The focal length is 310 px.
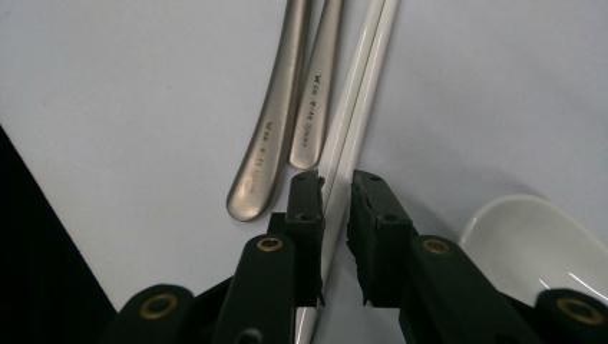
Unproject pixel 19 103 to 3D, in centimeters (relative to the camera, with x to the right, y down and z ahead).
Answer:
(-13.8, -3.3, 15.0)

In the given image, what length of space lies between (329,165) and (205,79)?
0.221ft

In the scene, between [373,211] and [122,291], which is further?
[122,291]

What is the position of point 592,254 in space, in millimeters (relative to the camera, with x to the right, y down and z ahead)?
(79, 23, 85)

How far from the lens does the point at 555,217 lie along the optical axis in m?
0.103

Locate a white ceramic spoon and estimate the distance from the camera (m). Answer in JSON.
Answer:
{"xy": [532, 244], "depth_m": 0.106}

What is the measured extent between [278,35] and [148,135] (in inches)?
2.85

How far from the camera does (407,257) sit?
67mm

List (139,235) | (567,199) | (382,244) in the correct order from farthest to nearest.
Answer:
(139,235)
(567,199)
(382,244)

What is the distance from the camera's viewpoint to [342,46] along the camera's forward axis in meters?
0.131

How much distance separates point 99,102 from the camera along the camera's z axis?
144 mm

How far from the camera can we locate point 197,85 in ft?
0.452

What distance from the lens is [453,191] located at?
11.4cm

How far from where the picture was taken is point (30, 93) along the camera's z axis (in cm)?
15.1

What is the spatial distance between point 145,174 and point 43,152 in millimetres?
54

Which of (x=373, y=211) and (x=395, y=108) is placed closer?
(x=373, y=211)

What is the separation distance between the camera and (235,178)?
124 millimetres

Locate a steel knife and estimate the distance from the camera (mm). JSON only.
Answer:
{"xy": [277, 121], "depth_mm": 125}

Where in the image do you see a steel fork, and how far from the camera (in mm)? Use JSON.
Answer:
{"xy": [316, 101], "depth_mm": 127}
